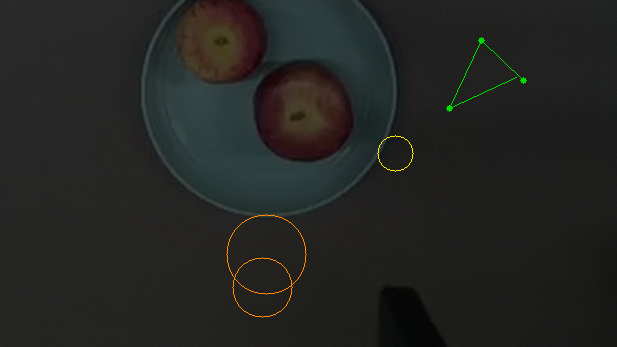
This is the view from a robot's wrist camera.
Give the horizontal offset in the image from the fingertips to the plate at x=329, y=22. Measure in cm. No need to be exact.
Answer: right by 9
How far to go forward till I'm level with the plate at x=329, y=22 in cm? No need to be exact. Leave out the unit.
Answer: 41
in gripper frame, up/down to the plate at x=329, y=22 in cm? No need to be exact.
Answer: up by 4
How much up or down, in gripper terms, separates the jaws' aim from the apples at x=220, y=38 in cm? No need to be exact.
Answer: up by 3
